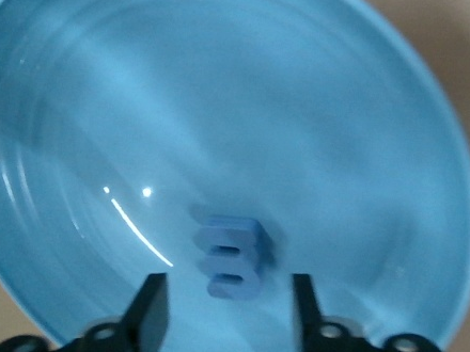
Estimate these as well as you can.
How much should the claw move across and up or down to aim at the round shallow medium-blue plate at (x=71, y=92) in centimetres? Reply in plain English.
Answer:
About 6.2 centimeters left and 8.1 centimeters up.
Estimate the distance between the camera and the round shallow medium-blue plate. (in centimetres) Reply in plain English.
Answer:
Around 16.2 centimeters.
